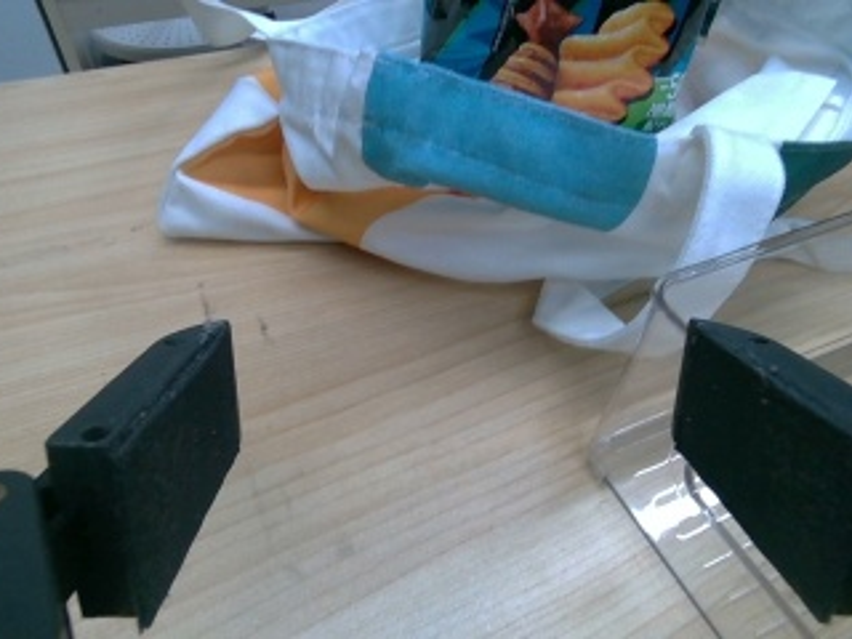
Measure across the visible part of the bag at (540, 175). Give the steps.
Actual size ≈ 26.4 cm
Endpoints: (171, 175), (826, 175)
Size in the image = 826 − 171 = 655 px
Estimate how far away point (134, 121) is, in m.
0.366
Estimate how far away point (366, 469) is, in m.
0.199
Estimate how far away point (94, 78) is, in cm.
40.9
